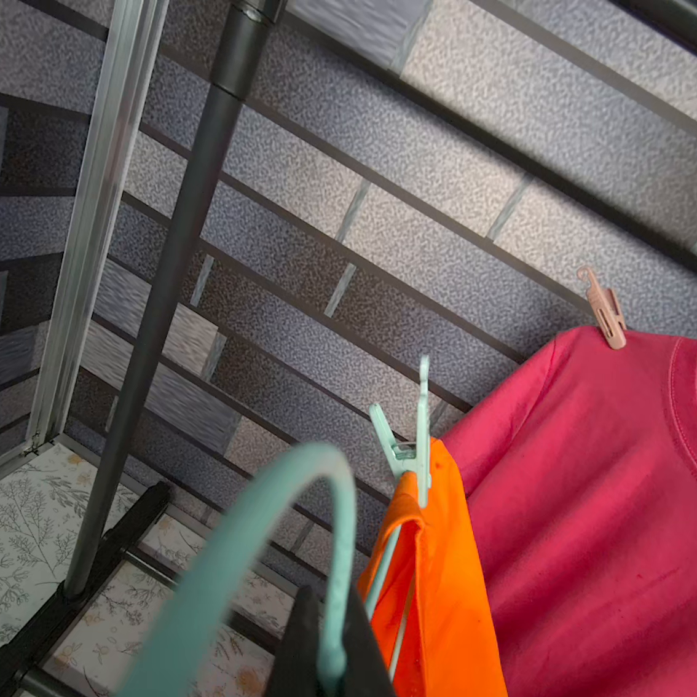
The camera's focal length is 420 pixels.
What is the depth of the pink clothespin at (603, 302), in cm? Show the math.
Physical size ≈ 7.7 cm
Edge pixels: (588, 266), (623, 347)
Size in pixels = sqrt((623 - 588)^2 + (347 - 266)^2) = 88 px
Distance from the camera = focal length * physical size / size in pixels = 420 * 7.7 / 88 = 36.8 cm
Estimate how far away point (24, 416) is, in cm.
65.9
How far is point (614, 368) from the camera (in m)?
0.370
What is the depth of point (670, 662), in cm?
31.1
